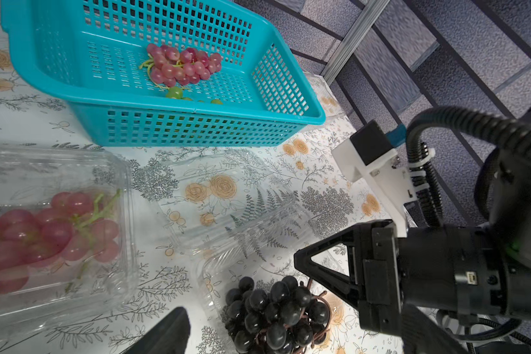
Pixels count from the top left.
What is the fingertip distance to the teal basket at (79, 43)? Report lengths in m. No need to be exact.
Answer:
0.44 m
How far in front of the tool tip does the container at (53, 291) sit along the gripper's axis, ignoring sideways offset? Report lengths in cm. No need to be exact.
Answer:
7 cm
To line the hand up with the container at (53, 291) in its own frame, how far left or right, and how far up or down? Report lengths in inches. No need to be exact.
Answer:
Left: 8 in, then down: 3 in
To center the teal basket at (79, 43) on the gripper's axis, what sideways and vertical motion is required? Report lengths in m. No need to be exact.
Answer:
Left: 0.30 m, then up: 0.12 m
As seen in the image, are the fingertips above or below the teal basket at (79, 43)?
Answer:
Below
